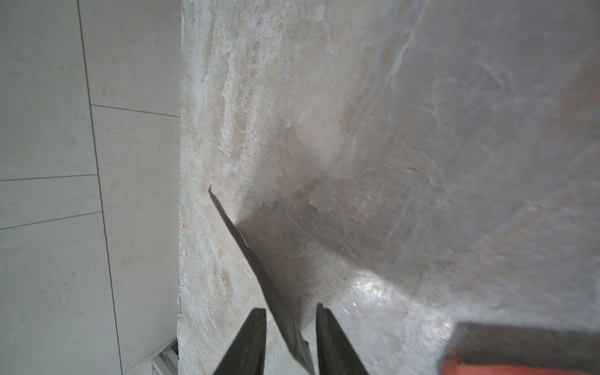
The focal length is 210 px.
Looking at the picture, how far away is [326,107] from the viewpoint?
10.5 centimetres

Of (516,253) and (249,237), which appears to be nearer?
(516,253)

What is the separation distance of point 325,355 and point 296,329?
0.268 ft

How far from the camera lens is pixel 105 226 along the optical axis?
0.773 feet

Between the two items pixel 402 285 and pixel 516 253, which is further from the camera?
pixel 402 285

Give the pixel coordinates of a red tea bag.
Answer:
(519,368)

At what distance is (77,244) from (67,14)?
7.73 inches

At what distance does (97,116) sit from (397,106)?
0.250 metres

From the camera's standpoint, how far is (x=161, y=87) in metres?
0.218

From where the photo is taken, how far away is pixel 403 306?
102mm

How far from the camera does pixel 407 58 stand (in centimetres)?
8.4

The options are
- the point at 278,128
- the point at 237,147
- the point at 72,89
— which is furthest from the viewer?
the point at 72,89

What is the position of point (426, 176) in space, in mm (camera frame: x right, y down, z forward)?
(56, -8, 87)

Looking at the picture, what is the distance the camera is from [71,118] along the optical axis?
0.594ft

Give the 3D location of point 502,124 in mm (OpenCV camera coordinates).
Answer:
(73, -24, 73)

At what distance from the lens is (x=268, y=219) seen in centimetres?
14.0

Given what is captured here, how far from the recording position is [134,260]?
27.5 centimetres

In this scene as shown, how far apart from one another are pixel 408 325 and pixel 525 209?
0.067 m
